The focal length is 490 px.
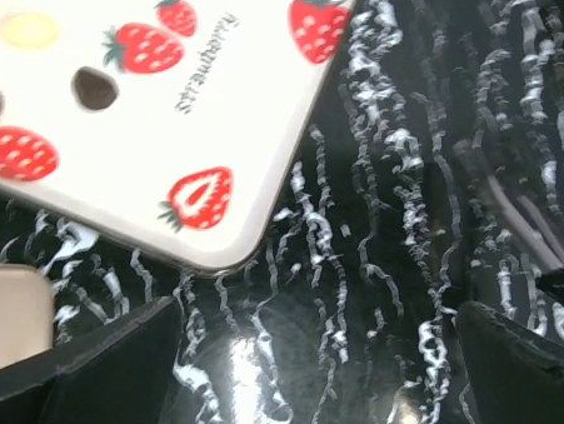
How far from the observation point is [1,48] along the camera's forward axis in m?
0.393

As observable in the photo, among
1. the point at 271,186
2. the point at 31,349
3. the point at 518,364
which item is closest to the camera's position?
the point at 518,364

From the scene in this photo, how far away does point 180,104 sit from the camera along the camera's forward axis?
423 millimetres

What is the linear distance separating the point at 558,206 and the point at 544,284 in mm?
170

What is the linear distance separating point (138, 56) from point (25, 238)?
0.560 ft

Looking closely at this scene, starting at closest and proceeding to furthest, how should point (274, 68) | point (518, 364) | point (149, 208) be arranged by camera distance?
point (518, 364)
point (149, 208)
point (274, 68)

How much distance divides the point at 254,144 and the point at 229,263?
11.0 centimetres

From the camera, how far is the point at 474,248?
47.6cm

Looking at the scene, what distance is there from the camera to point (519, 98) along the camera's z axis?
1.778 ft

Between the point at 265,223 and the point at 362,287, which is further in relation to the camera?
the point at 362,287

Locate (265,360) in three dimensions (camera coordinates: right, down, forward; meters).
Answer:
(-0.013, 0.121, 0.392)

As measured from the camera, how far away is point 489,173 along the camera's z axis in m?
0.504

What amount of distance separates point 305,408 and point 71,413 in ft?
1.099

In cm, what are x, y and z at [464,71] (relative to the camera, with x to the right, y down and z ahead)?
(20.0, -15.3, 52.7)

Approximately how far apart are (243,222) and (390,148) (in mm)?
169

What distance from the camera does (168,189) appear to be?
402 mm

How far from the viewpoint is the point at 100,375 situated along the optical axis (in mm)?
97

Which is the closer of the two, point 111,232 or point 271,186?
point 111,232

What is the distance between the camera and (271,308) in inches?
15.93

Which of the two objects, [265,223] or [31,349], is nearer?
[31,349]

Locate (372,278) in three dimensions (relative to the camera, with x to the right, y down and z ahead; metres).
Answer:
(0.082, 0.060, 0.436)

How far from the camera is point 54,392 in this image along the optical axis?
0.081 metres

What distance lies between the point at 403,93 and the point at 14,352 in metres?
0.406
